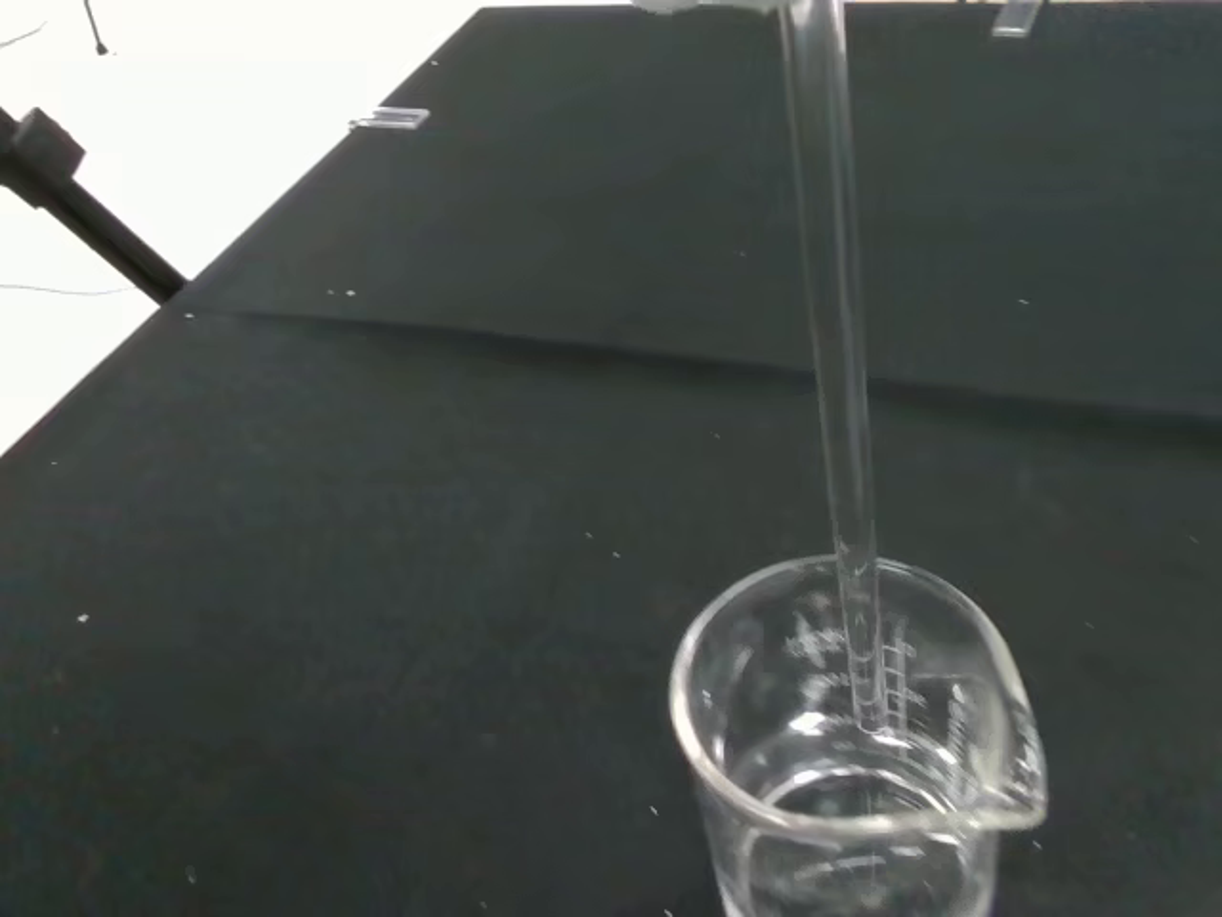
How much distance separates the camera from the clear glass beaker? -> 0.298 m
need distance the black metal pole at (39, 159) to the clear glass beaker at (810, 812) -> 0.463 m
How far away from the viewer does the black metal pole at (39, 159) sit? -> 0.545 m
